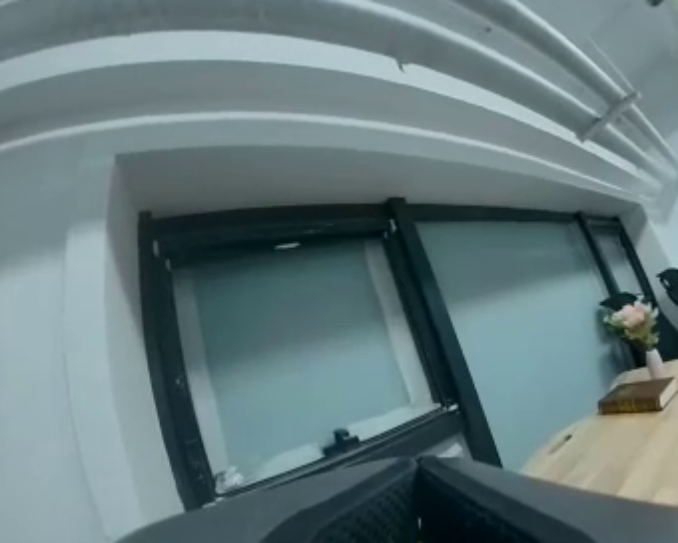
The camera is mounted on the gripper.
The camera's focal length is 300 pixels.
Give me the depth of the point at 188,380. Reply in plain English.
Approximately 80.3 cm.
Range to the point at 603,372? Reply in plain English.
It's about 128.3 cm away.
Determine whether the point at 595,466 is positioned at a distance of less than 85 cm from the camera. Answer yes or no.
yes
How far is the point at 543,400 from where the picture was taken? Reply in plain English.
108.3 cm or so.
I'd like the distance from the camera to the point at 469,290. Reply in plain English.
Depth: 123.4 cm.
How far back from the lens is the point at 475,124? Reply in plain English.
The camera is 116.5 cm from the point at 475,124.
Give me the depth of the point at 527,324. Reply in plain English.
The camera is 124.9 cm from the point at 527,324.
